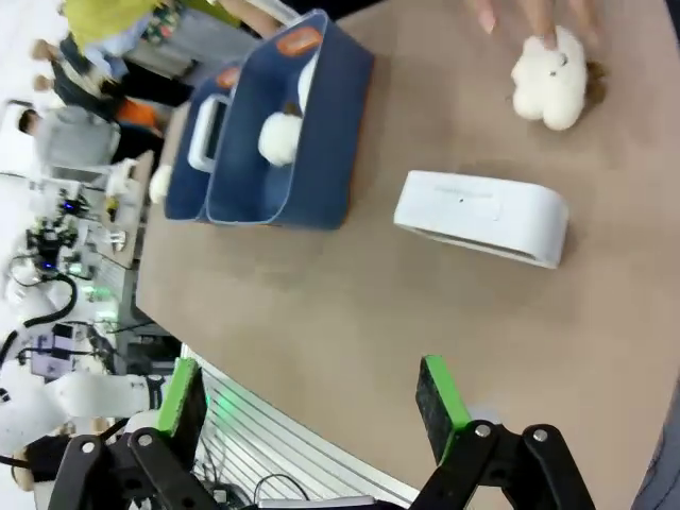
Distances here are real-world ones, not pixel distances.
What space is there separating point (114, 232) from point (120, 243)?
21.1cm

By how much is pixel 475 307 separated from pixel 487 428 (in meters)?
0.248

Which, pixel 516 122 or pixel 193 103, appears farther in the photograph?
pixel 193 103

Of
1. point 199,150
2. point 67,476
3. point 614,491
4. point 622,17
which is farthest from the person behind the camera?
point 199,150

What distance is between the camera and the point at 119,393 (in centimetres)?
76.1

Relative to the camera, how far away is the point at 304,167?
394mm

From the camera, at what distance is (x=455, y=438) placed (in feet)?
0.314

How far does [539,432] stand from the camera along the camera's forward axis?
0.291 feet

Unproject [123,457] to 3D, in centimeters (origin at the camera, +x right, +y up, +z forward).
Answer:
(-5.8, -5.2, 8.3)

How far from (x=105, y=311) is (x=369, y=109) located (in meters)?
1.850

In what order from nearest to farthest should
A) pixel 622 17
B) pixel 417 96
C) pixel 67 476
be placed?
pixel 67 476, pixel 622 17, pixel 417 96

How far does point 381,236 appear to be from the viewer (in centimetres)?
41.7

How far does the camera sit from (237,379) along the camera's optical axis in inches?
22.70

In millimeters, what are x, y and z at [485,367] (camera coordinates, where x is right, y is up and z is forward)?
(125, -91, 313)

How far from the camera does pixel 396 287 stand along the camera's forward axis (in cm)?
39.3

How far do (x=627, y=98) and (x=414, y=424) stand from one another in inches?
14.22

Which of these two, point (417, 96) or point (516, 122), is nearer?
point (516, 122)

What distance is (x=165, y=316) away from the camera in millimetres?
830

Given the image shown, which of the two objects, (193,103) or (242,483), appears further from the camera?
(242,483)

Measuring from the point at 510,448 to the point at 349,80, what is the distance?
0.436 metres

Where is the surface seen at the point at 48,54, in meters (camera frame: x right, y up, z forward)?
(-2.027, 1.436, 1.826)

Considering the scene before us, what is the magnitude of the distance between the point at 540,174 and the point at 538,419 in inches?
8.13

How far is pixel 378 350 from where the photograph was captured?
0.398m
